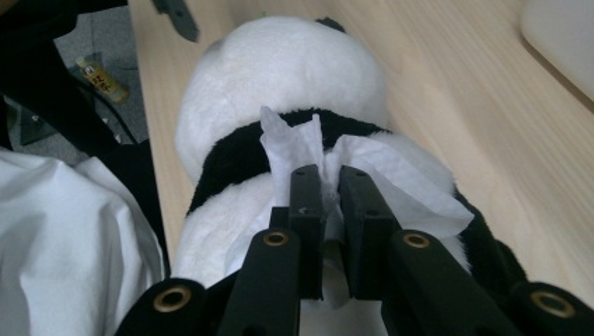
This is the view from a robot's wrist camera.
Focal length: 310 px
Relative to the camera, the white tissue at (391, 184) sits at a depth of 11.1 cm.
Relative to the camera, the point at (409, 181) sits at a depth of 11.1 cm.
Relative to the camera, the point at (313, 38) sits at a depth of 17.6 cm.
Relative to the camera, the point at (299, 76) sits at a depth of 16.9 cm.
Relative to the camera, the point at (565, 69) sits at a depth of 23.3 cm.
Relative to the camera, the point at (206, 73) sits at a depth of 17.8 cm.
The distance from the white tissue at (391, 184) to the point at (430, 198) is 1.4 cm.
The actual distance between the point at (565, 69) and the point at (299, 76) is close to 21.6 cm.
